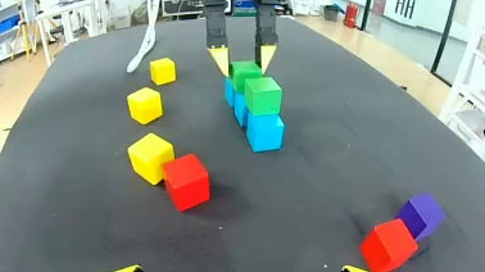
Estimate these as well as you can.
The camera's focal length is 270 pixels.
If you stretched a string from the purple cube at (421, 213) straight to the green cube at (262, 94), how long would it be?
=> Looks like 7 in.
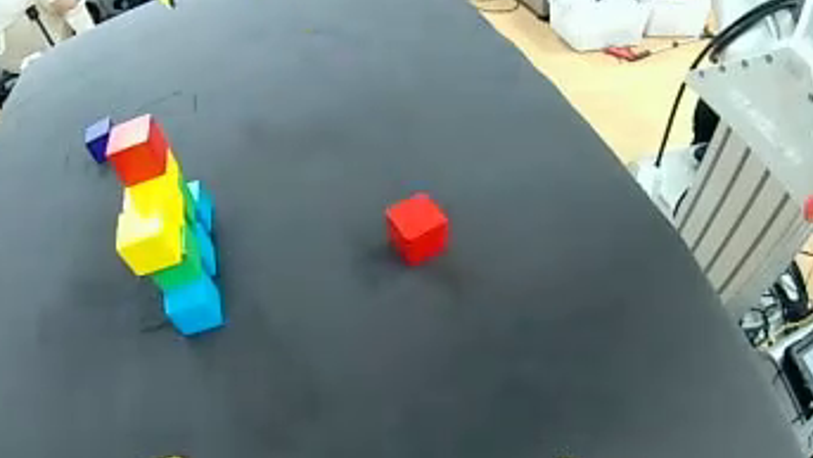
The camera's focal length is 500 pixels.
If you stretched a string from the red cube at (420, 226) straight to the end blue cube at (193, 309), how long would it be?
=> Looks like 6 in.
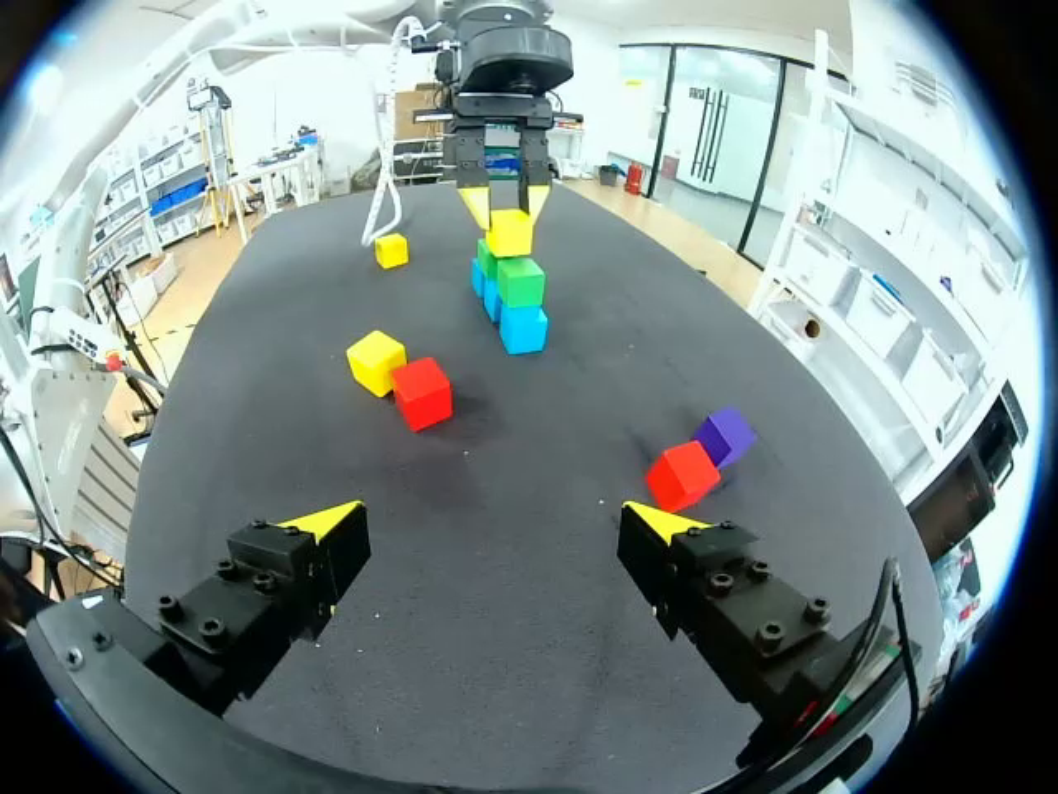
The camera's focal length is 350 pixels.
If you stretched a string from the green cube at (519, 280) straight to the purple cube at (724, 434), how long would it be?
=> Looks like 7 in.
